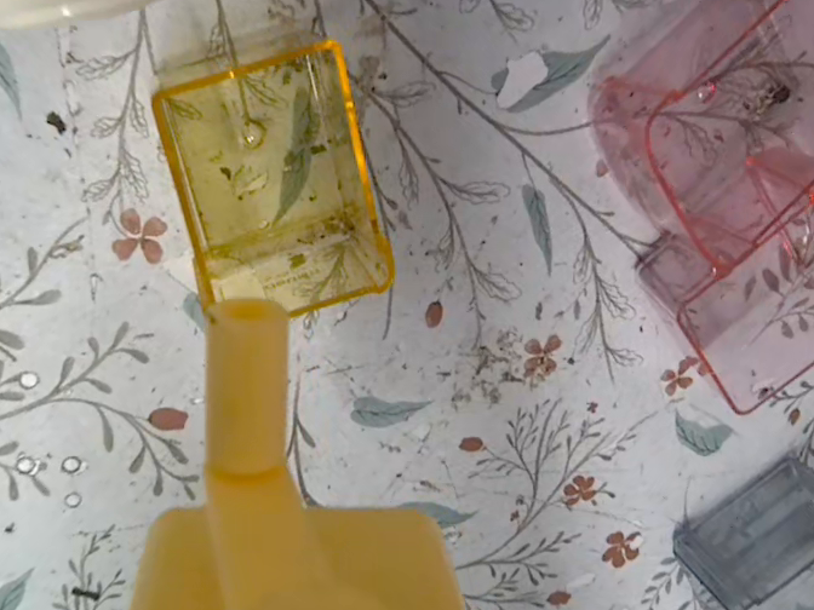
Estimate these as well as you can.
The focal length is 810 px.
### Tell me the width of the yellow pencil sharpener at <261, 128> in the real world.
Around 2.0 inches, I'd say.

